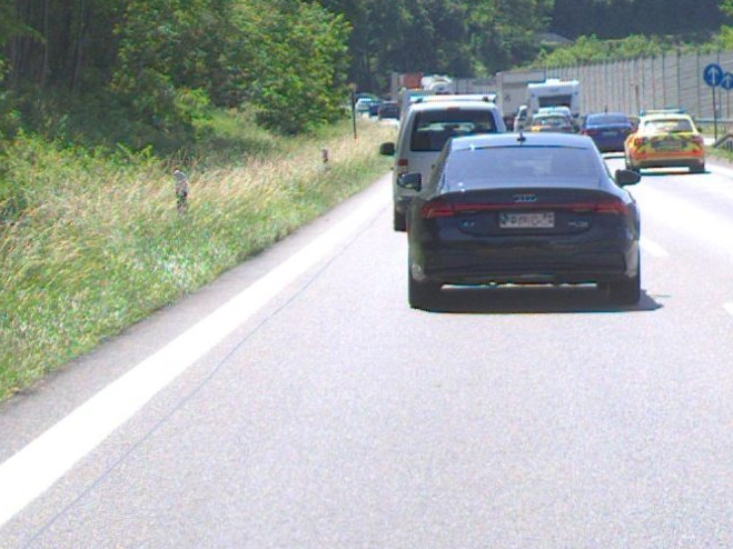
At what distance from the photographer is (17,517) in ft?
47.9

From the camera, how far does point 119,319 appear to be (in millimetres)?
26269

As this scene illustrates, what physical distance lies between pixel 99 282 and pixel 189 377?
4.92 metres

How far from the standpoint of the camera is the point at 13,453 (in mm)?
17386

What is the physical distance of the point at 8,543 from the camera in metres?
13.8

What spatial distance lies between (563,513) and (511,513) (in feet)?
0.68

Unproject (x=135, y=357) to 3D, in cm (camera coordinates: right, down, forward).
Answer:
(-148, 52, 2444)

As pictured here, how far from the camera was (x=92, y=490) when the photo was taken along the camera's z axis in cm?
1569

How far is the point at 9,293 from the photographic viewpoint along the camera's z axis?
23438 mm

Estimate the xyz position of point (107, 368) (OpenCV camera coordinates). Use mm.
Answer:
(-1583, 569, 23313)

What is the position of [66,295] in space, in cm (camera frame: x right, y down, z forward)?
(-196, 13, 2490)

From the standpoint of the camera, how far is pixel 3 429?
18.7 metres

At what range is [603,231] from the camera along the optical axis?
2950 cm

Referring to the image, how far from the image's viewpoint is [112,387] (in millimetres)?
21333
